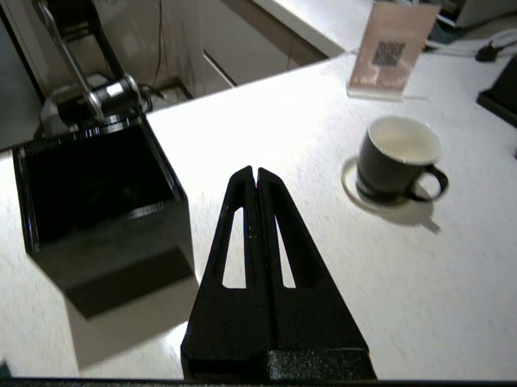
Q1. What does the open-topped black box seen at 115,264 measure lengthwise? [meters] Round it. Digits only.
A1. 0.19

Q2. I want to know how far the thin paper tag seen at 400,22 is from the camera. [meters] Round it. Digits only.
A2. 0.54

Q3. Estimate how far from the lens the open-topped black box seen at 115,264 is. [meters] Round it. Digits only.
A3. 0.33

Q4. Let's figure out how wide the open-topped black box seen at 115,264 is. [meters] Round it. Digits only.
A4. 0.13

